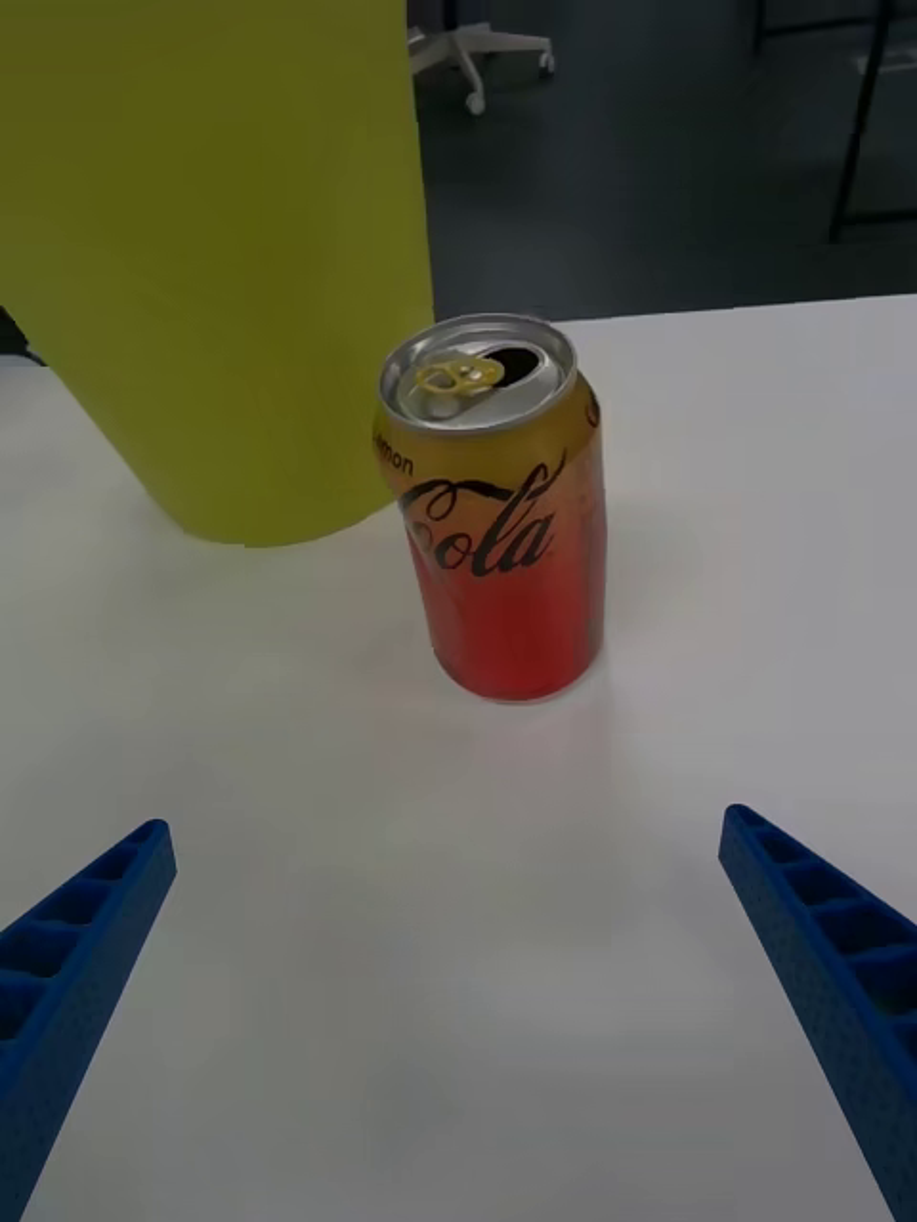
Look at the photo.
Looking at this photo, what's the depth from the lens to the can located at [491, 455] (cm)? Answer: around 18.4 cm
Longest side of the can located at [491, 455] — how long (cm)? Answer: around 12.4 cm
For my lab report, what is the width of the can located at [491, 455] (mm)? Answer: around 56 mm
